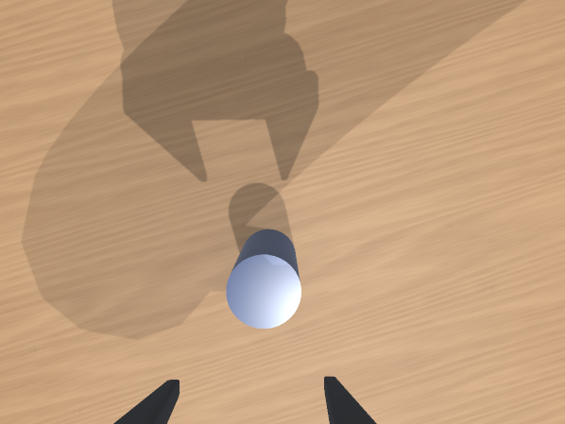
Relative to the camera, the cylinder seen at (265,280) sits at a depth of 9 inches.
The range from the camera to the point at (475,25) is 12 inches.
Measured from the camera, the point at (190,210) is 12 inches away.
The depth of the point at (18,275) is 12 inches.
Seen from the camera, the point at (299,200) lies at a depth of 12 inches.
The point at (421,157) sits 12 inches from the camera.
